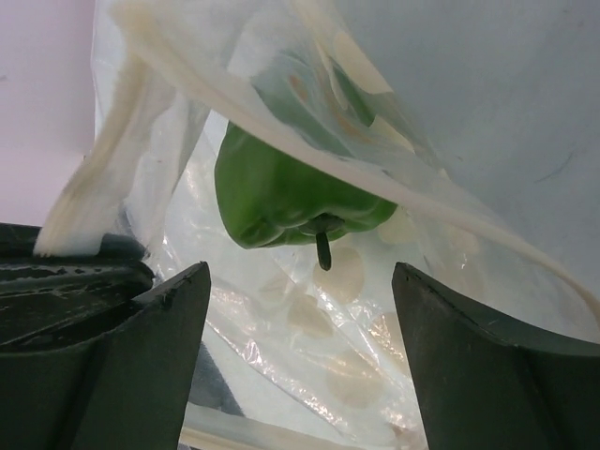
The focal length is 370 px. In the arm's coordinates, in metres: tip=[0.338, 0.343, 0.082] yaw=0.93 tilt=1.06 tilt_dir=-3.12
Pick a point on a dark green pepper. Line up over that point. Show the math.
Dark green pepper: at (276, 201)
Going straight down, the gripper lands at: (395, 246)
Gap right in the picture ≈ -0.003 m
Gap up in the picture ≈ 0.028 m
Picture right, in the arm's axes = (cos(yaw), sin(yaw)) = (cos(0.93), sin(0.93)) = (0.598, 0.802)
Picture up, in the arm's axes = (-sin(yaw), cos(yaw)) = (-0.802, 0.598)
Move = gap right × picture right + gap up × picture up = -0.003 × (0.598, 0.802) + 0.028 × (-0.802, 0.598) = (-0.024, 0.014) m
New position = tip + move = (0.338, 0.343) + (-0.024, 0.014) = (0.314, 0.357) m
Distance to move = √((-0.024)² + 0.014²) = 0.028 m
Lined up before the move (within 0.02 m)? 0.028 ≥ 0.02, so no
